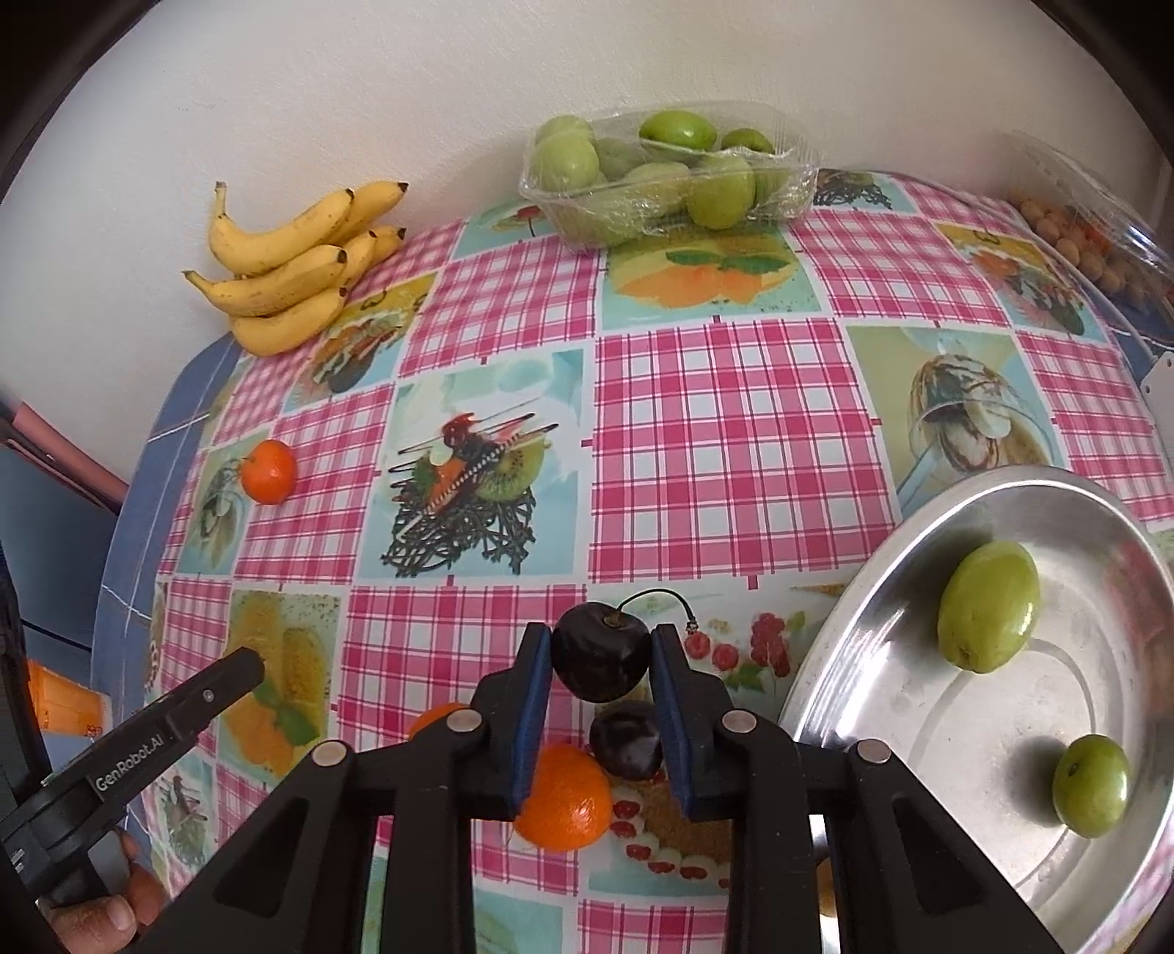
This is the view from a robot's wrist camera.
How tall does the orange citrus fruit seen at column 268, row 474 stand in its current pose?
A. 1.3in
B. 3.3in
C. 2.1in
A
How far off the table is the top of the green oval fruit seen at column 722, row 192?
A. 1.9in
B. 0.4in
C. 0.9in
A
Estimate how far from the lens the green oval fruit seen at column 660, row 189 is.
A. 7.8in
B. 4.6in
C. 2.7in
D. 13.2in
A
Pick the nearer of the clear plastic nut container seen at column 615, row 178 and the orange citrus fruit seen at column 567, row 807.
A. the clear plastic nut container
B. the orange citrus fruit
B
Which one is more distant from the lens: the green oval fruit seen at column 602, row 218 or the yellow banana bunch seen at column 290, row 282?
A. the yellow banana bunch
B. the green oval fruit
A
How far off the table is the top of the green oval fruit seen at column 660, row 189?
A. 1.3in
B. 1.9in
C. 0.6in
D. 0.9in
B
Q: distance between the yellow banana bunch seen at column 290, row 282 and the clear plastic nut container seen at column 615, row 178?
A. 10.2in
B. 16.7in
A
